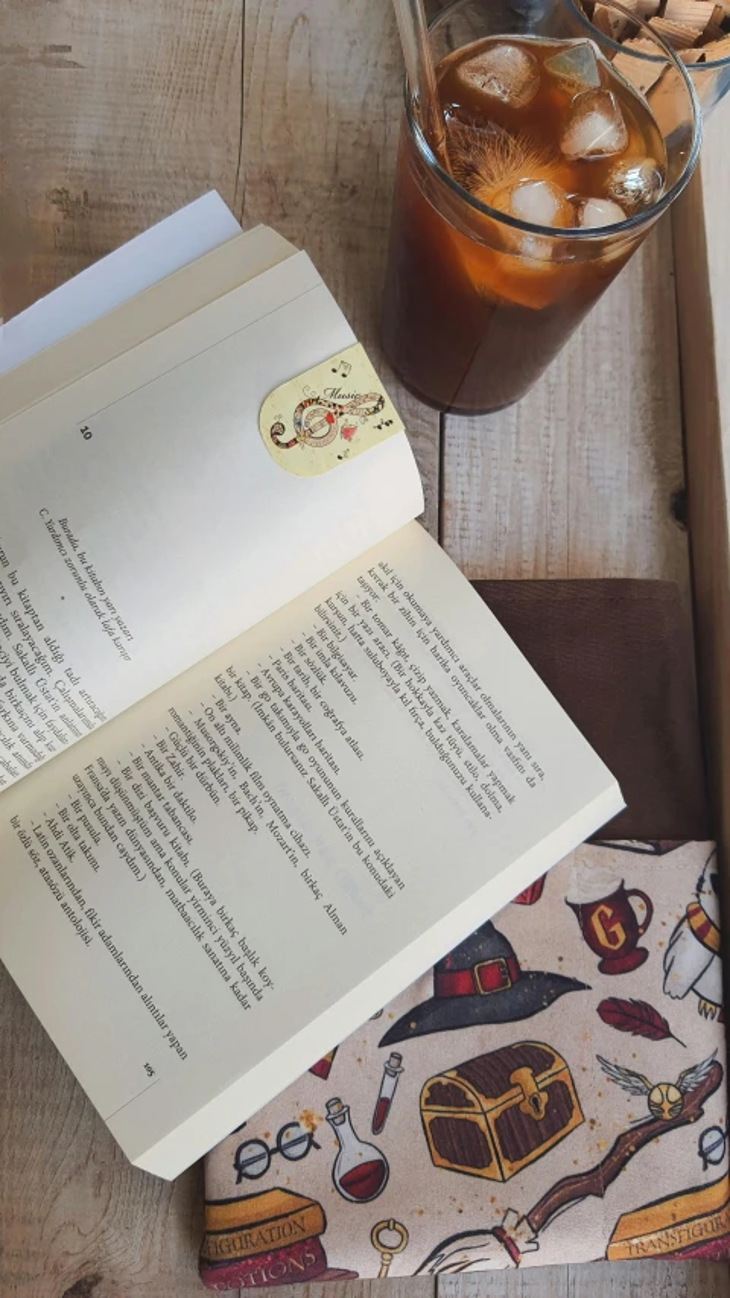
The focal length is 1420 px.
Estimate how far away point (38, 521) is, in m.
0.43
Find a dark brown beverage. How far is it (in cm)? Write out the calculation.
Pixel: (523, 175)
Endpoints: (438, 407), (584, 41)
Size in pixels = √((584 − 438)² + (407 − 41)²) = 394 px
True size ≈ 11.9 cm
Distance from the camera = focal length × true size ÷ size in pixels = 1420 × 11.9 ÷ 394 = 42.9 cm
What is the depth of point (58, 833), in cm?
44.0
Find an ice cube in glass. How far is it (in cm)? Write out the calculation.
Pixel: (504, 75)
Endpoints: (461, 64), (539, 82)
Size in pixels = √((539 − 461)² + (82 − 64)²) = 80 px
True size ≈ 2.4 cm
Distance from the camera = focal length × true size ÷ size in pixels = 1420 × 2.4 ÷ 80 = 42.6 cm
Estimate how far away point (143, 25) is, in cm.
52.5
